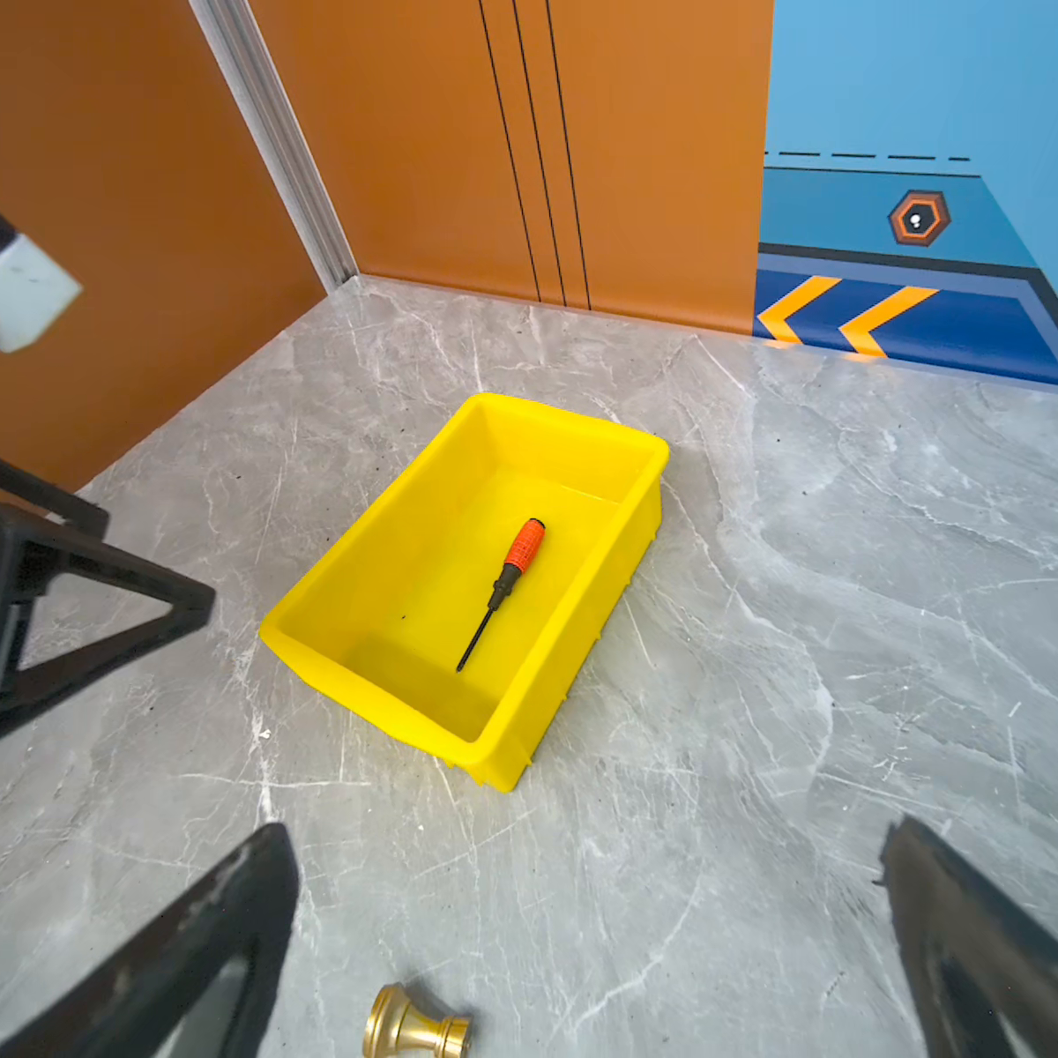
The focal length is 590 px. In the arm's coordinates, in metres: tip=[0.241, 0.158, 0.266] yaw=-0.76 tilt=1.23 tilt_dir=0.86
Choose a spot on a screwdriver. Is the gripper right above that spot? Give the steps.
Screwdriver: pixel (513, 567)
Going straight down, the gripper lands at: (667, 1017)
Error right in the image ≈ -0.090 m
Error up in the image ≈ 0.250 m
Image right, in the arm's axes = (cos(yaw), sin(yaw)) = (cos(-0.76), sin(-0.76)) = (0.725, -0.689)
Image up, in the arm's axes = (-sin(yaw), cos(yaw)) = (0.689, 0.725)
Move = error right × image right + error up × image up = -0.090 × (0.725, -0.689) + 0.250 × (0.689, 0.725) = (0.107, 0.243) m
Goal = tip + move = (0.241, 0.158) + (0.107, 0.243) = (0.348, 0.401) m
Length of the move = √(0.107² + 0.243²) = 0.266 m
Lined up (within 0.02 m)? 0.266 ≥ 0.02, so no
